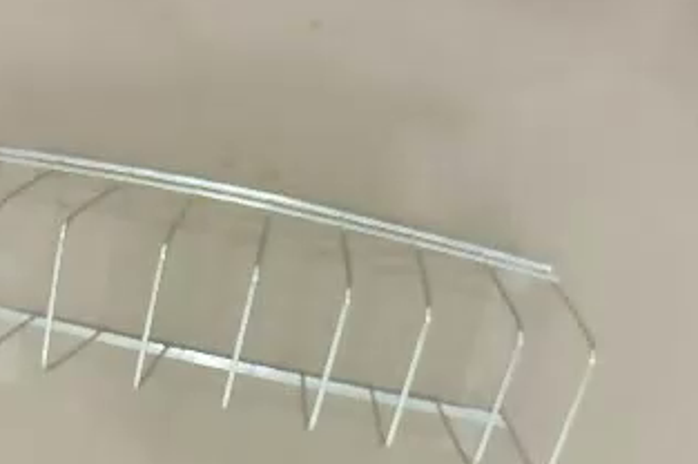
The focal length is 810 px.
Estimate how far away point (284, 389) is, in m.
0.436
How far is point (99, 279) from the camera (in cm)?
42.7
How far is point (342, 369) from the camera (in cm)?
42.9
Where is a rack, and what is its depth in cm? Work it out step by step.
Pixel: (244, 253)
Endpoints: (223, 410), (271, 192)
Size in pixels = sqrt((271 - 223)^2 + (410 - 192)^2) = 223 px
Actual size ≈ 12.0 cm
Distance = focal length * actual size / size in pixels = 810 * 12.0 / 223 = 43.6 cm
